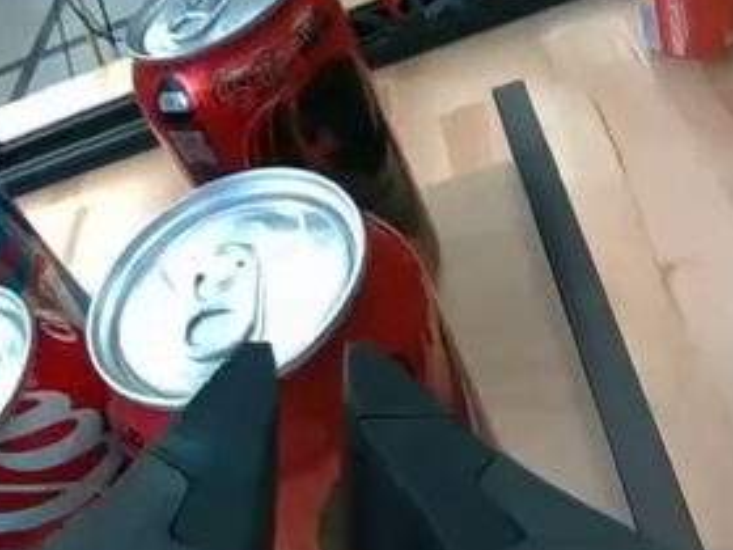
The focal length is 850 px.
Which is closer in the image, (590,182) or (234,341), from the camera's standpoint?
(234,341)

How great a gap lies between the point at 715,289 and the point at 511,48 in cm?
25.6

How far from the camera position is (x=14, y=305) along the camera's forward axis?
162mm

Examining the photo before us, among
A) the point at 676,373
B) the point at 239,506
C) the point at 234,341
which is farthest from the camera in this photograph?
the point at 676,373

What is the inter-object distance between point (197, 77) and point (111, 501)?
16.3 centimetres

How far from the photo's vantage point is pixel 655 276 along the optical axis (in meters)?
0.46

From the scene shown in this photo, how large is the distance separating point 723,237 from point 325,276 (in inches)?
14.56

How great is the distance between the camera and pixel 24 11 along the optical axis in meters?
3.31

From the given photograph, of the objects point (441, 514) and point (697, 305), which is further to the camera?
point (697, 305)

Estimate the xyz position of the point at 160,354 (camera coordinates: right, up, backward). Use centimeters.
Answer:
(-3.5, -1.4, -14.1)

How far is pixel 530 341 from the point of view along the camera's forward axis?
0.27 meters

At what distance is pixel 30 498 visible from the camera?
14.5 cm

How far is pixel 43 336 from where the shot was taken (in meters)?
0.16

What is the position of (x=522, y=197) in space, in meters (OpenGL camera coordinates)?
(0.052, 0.027, -0.307)

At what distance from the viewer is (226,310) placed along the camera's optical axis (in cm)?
14.2

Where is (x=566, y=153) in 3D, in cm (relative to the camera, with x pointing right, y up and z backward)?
(11.8, 7.4, -53.8)

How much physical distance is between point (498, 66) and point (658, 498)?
1.525 ft

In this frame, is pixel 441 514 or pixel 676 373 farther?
pixel 676 373

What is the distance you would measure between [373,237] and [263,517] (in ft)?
0.28

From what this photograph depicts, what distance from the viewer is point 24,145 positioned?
75.2 cm

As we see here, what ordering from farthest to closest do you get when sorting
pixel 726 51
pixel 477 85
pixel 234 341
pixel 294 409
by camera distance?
pixel 477 85 > pixel 726 51 > pixel 234 341 > pixel 294 409

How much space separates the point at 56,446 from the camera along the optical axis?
0.15m

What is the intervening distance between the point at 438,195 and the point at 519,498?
25.9cm
